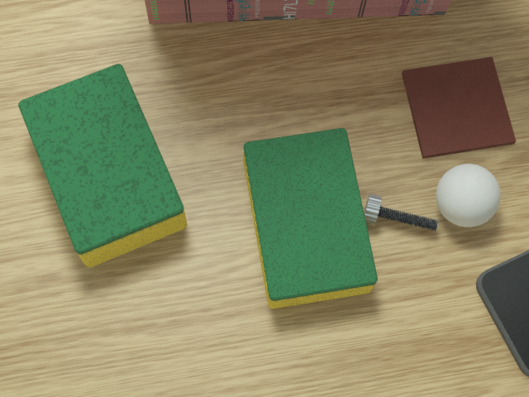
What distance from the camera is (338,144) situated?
0.565 metres

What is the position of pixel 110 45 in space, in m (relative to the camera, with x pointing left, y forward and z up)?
(0.105, 0.617, 0.104)

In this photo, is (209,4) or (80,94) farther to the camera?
(209,4)

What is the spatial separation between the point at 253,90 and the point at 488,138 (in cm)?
16.0

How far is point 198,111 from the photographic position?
1.980 ft

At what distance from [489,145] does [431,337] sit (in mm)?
134

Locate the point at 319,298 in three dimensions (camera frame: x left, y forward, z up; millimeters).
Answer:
(-34, 554, -61)

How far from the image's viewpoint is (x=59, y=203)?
21.25 inches

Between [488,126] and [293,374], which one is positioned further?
[488,126]

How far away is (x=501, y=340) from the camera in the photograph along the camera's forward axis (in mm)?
561

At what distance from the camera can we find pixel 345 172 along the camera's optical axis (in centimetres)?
55.9

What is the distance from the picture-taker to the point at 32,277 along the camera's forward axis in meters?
0.566

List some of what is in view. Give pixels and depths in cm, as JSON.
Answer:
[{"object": "tile", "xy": [458, 107], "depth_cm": 60.3}, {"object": "bolt", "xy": [395, 215], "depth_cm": 57.1}]

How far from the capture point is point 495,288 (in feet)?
1.846

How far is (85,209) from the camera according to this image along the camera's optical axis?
1.768 ft

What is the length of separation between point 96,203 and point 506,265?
0.843 feet

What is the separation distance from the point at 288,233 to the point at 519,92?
0.196 metres
